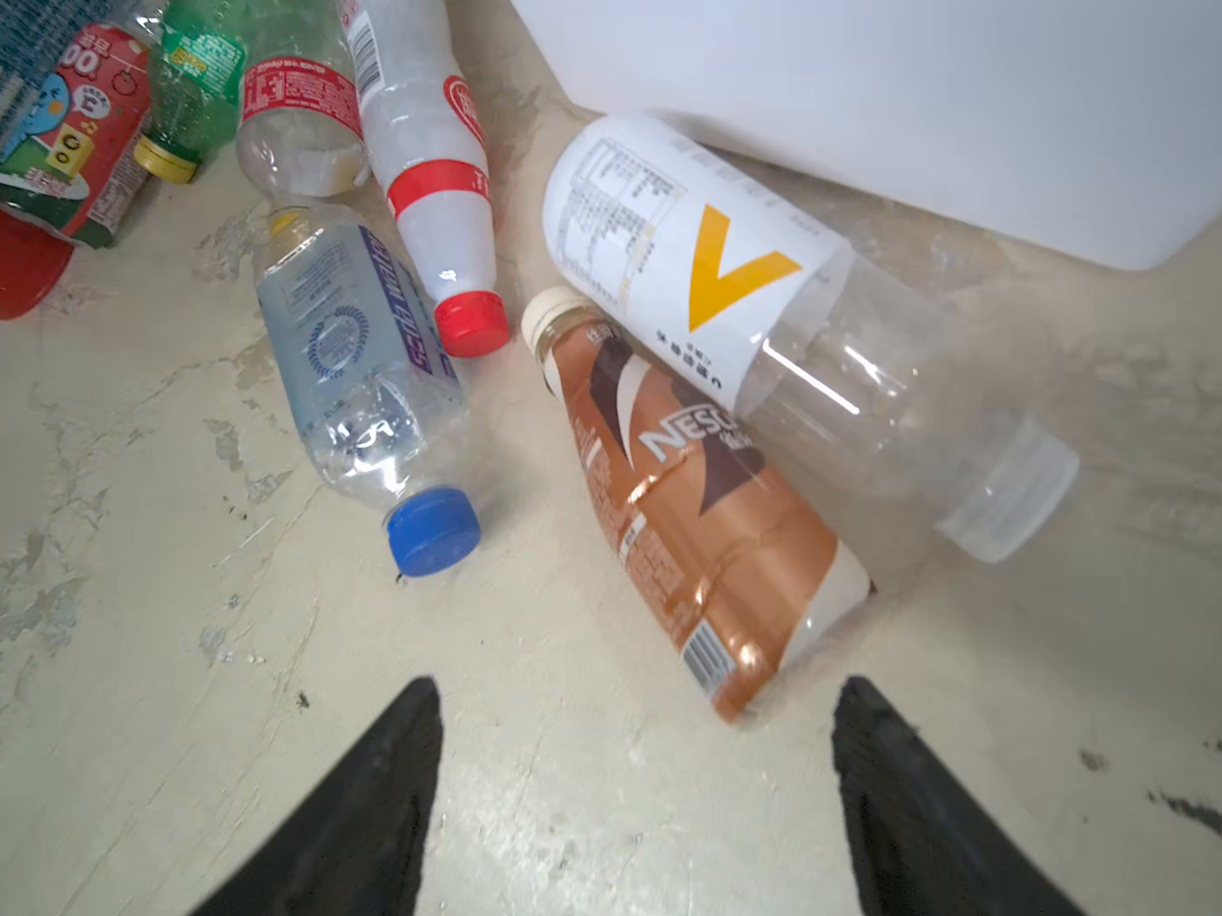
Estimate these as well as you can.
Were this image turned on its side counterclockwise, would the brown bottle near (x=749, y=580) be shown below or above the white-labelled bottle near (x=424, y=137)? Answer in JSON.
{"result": "above"}
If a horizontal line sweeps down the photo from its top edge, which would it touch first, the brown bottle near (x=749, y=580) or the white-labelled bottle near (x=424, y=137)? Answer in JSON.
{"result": "the white-labelled bottle"}
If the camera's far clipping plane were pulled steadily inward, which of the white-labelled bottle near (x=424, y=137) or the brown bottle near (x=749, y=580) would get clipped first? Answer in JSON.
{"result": "the white-labelled bottle"}
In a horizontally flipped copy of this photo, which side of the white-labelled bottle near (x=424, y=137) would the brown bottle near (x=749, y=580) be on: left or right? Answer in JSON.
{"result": "left"}
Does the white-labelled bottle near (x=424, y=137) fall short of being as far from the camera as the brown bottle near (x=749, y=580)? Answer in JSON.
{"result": "no"}
